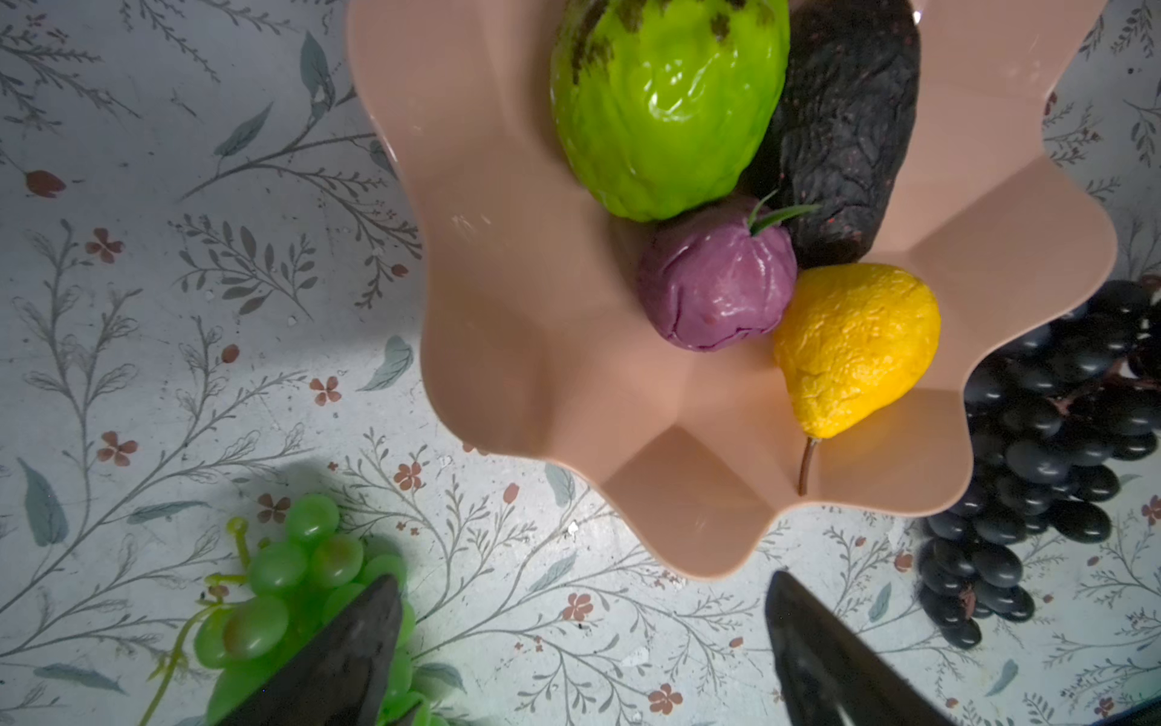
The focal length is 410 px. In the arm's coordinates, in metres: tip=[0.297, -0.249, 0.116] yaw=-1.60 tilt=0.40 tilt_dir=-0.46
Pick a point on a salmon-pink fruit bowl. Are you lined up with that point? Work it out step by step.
Salmon-pink fruit bowl: at (554, 379)
Going straight down, the gripper lands at: (543, 452)
Offset right in the image ≈ 0.001 m
Offset up in the image ≈ 0.038 m
Image right, in the arm's axes = (cos(yaw), sin(yaw)) = (cos(-1.60), sin(-1.60)) = (-0.029, -1.000)
Image up, in the arm's axes = (-sin(yaw), cos(yaw)) = (1.000, -0.029)
Move = offset right * image right + offset up * image up = 0.001 * (-0.029, -1.000) + 0.038 * (1.000, -0.029) = (0.038, -0.002) m
New position = tip + move = (0.297, -0.249) + (0.038, -0.002) = (0.335, -0.251) m
Distance to move = sqrt(0.038^2 + (-0.002)^2) = 0.038 m
Lined up (within 0.02 m)? 0.038 >= 0.02, so no
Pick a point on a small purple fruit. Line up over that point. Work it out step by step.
Small purple fruit: at (719, 268)
Going straight down, the gripper lands at: (543, 452)
Offset right in the image ≈ 0.054 m
Offset up in the image ≈ 0.075 m
Image right, in the arm's axes = (cos(yaw), sin(yaw)) = (cos(-1.60), sin(-1.60)) = (-0.029, -1.000)
Image up, in the arm's axes = (-sin(yaw), cos(yaw)) = (1.000, -0.029)
Move = offset right * image right + offset up * image up = 0.054 * (-0.029, -1.000) + 0.075 * (1.000, -0.029) = (0.073, -0.056) m
New position = tip + move = (0.297, -0.249) + (0.073, -0.056) = (0.370, -0.305) m
Distance to move = sqrt(0.073^2 + (-0.056)^2) = 0.092 m
Already lined up (within 0.02 m)? 0.092 >= 0.02, so no
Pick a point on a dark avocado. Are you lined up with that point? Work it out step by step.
Dark avocado: at (832, 152)
Going straight down, the gripper lands at: (543, 452)
Offset right in the image ≈ 0.095 m
Offset up in the image ≈ 0.112 m
Image right, in the arm's axes = (cos(yaw), sin(yaw)) = (cos(-1.60), sin(-1.60)) = (-0.029, -1.000)
Image up, in the arm's axes = (-sin(yaw), cos(yaw)) = (1.000, -0.029)
Move = offset right * image right + offset up * image up = 0.095 * (-0.029, -1.000) + 0.112 * (1.000, -0.029) = (0.109, -0.098) m
New position = tip + move = (0.297, -0.249) + (0.109, -0.098) = (0.406, -0.347) m
Distance to move = sqrt(0.109^2 + (-0.098)^2) = 0.147 m
Lined up (within 0.02 m)? 0.147 >= 0.02, so no
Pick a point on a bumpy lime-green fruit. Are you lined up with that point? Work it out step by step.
Bumpy lime-green fruit: at (667, 71)
Going straight down, the gripper lands at: (543, 452)
Offset right in the image ≈ 0.027 m
Offset up in the image ≈ 0.120 m
Image right, in the arm's axes = (cos(yaw), sin(yaw)) = (cos(-1.60), sin(-1.60)) = (-0.029, -1.000)
Image up, in the arm's axes = (-sin(yaw), cos(yaw)) = (1.000, -0.029)
Move = offset right * image right + offset up * image up = 0.027 * (-0.029, -1.000) + 0.120 * (1.000, -0.029) = (0.119, -0.030) m
New position = tip + move = (0.297, -0.249) + (0.119, -0.030) = (0.416, -0.279) m
Distance to move = sqrt(0.119^2 + (-0.030)^2) = 0.123 m
Lined up (within 0.02 m)? 0.123 >= 0.02, so no
